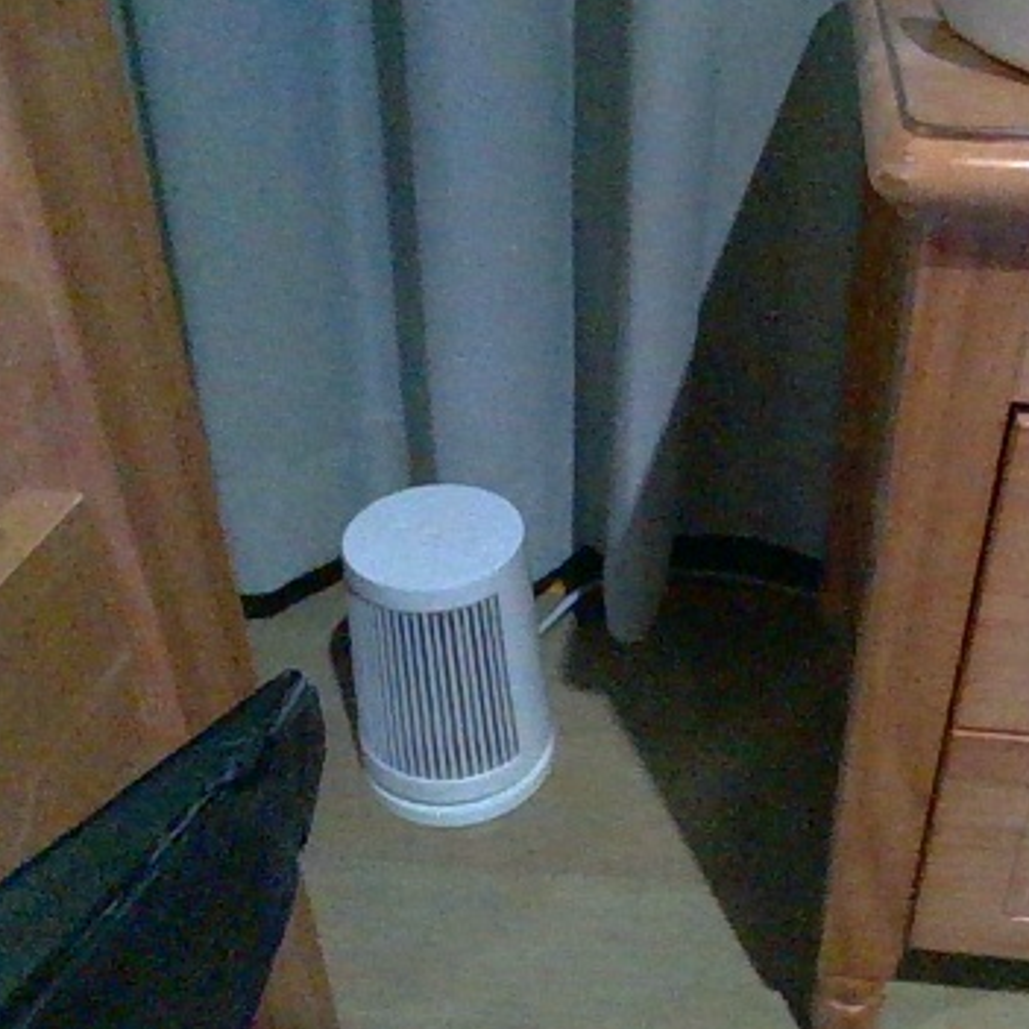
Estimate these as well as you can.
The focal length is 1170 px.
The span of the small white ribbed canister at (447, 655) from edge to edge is 12.2 centimeters.
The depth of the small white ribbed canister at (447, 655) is 73.2 centimeters.
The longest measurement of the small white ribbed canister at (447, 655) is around 22.6 centimeters.
